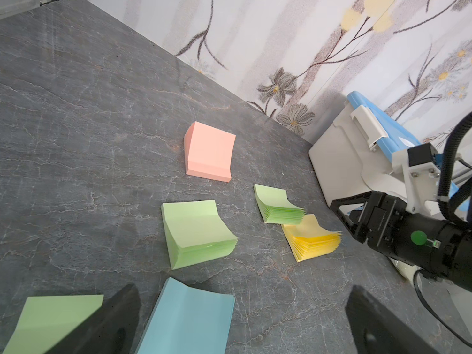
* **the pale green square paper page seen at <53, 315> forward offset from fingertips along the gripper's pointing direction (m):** 0.038
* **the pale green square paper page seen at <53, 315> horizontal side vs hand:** left
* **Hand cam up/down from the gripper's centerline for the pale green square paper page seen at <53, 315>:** down
